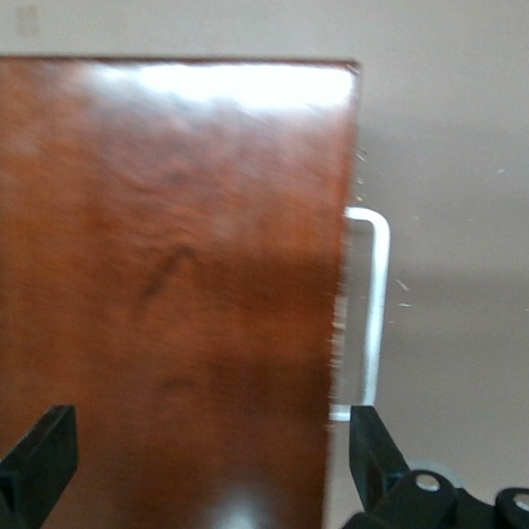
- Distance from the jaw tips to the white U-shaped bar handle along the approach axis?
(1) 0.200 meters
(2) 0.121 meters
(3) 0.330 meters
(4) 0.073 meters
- (3) 0.330 meters
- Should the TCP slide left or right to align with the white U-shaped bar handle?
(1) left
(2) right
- (2) right
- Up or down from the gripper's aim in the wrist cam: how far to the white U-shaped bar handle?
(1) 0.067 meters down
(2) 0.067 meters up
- (2) 0.067 meters up
